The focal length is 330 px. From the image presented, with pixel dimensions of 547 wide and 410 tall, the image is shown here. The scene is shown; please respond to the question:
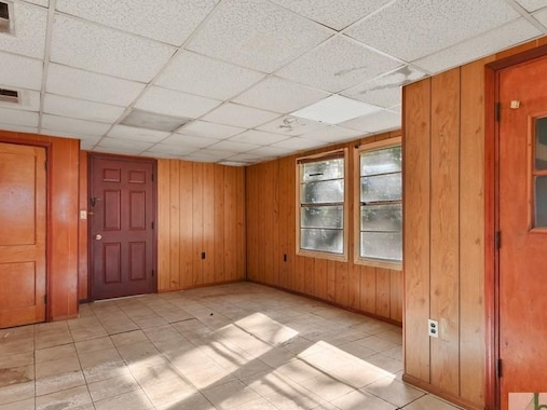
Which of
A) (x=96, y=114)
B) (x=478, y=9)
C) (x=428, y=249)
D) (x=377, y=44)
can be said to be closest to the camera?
(x=478, y=9)

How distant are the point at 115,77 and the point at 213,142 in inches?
91.6

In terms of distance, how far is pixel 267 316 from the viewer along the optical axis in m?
4.57

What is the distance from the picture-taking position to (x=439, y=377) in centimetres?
251

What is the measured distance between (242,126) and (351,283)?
2671mm

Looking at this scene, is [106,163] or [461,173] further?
[106,163]

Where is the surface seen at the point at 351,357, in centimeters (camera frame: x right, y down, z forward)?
(76, 149, 320)

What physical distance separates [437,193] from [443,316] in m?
0.94

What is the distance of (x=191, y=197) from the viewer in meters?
6.50

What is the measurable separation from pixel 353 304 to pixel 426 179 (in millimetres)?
2637

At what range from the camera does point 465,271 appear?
7.86 feet

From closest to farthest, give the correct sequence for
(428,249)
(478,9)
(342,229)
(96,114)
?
1. (478,9)
2. (428,249)
3. (96,114)
4. (342,229)

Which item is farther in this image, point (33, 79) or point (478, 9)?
point (33, 79)

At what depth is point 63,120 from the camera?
12.2ft

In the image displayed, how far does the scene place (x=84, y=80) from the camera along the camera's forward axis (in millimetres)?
2653

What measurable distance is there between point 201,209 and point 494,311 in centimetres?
531

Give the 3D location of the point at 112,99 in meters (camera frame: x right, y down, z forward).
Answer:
(-1.49, -0.97, 3.08)

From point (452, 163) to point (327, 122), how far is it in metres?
1.68

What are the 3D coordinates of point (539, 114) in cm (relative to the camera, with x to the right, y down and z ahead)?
(168, -57, 210)

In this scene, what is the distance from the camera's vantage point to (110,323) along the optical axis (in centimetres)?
429

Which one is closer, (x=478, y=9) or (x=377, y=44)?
(x=478, y=9)

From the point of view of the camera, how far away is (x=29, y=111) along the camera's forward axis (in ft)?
11.2

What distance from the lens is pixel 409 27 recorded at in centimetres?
194
